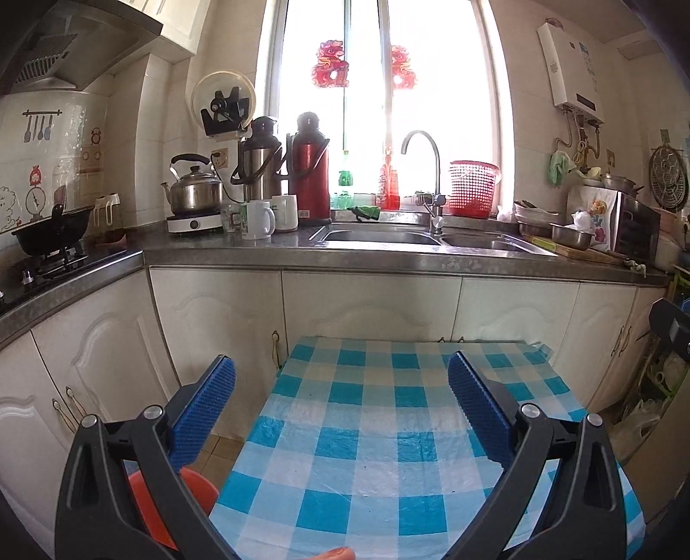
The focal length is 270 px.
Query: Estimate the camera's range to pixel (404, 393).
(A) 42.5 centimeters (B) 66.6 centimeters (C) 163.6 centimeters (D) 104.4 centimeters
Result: A
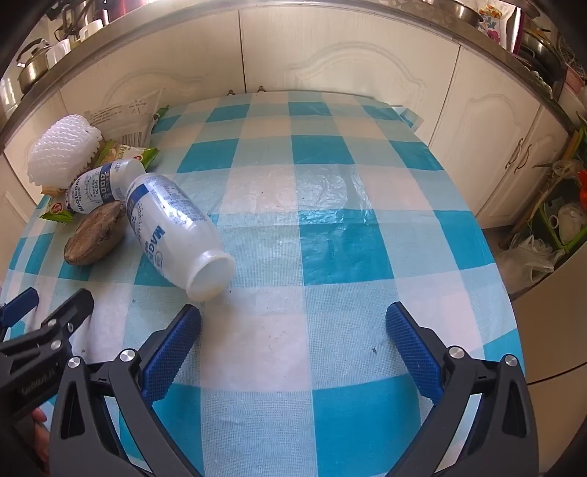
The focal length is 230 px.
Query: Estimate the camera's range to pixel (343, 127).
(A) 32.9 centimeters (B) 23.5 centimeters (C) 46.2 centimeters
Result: B
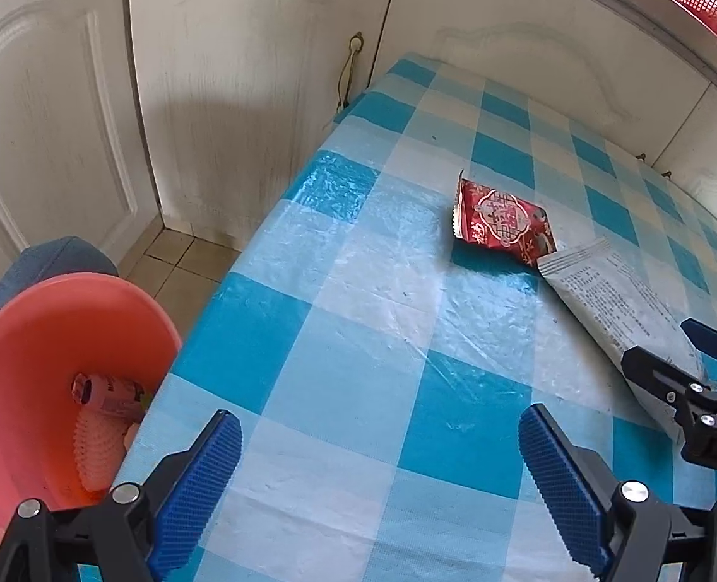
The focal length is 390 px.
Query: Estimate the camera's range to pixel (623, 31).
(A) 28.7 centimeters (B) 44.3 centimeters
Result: A
